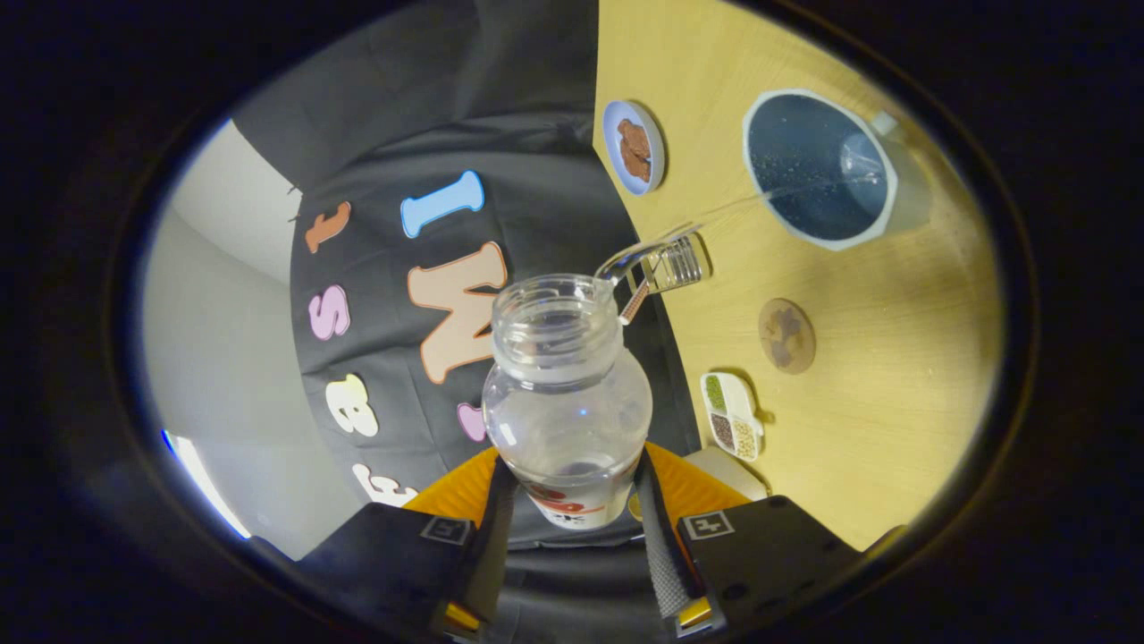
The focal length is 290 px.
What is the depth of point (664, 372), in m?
0.707
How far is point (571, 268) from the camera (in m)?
0.732
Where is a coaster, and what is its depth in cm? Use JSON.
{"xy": [786, 335], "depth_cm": 24.3}
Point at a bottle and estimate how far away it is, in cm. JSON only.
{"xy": [567, 402], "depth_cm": 8.9}
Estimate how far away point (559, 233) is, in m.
0.740
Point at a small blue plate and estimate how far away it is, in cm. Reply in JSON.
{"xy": [633, 148], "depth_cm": 39.7}
